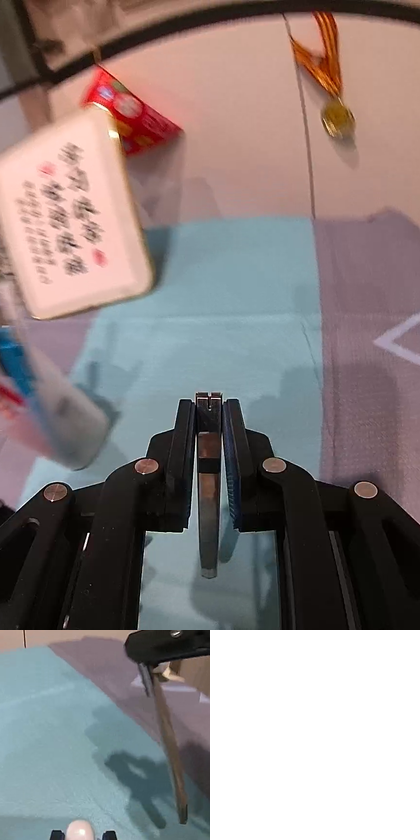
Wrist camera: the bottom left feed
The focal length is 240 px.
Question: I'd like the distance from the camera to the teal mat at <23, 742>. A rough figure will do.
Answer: 0.23 metres.

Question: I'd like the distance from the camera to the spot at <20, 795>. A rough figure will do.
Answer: 0.18 metres.

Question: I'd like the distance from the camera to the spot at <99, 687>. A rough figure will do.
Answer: 0.33 metres.

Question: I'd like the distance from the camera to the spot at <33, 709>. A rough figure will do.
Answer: 0.27 metres.

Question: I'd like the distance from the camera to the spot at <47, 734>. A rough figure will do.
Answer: 0.24 metres.

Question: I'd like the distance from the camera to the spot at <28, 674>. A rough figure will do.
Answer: 0.34 metres.

